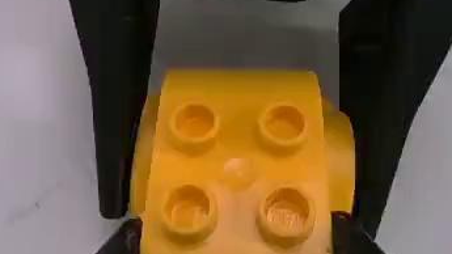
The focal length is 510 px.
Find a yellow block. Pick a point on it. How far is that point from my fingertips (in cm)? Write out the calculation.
Where the fingertips would meet: at (237, 244), depth: about 9.5 cm
Yellow block: at (245, 159), depth: about 8.7 cm
Ahead = object depth - fingertip depth = 8.7 - 9.5 = -0.8 cm
Right of the fingertips: about 0.1 cm
Down from the fingertips: about -1.7 cm
Total distance = sqrt(ahead^2 + right^2 + down^2) = sqrt((-0.8)^2 + 0.1^2 + (-1.7)^2) = 1.9 cm
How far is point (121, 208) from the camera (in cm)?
12.6
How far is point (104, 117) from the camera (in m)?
0.119
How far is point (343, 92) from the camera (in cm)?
14.5
